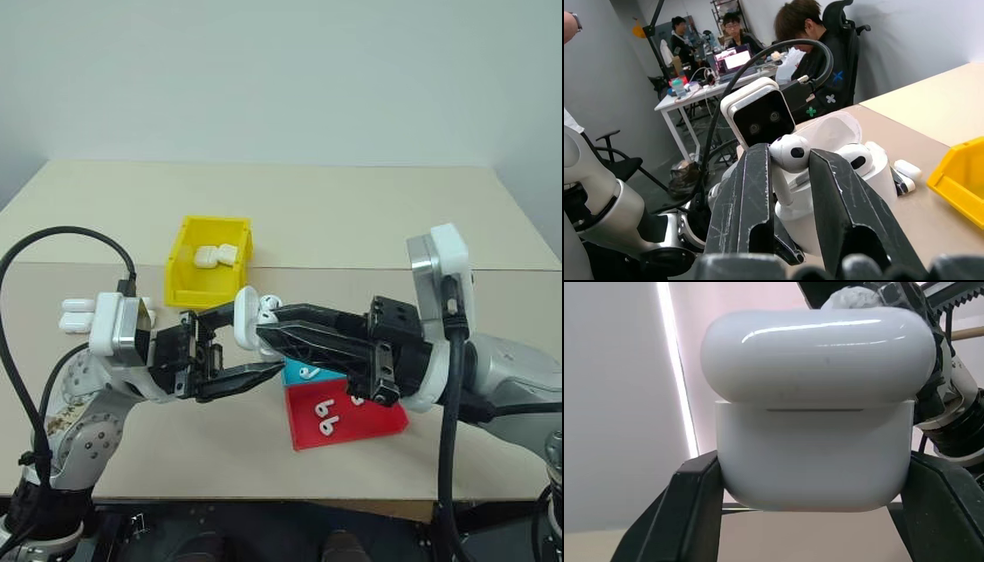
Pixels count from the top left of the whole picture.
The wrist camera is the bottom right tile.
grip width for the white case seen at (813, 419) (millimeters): 48
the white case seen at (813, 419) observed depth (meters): 0.085
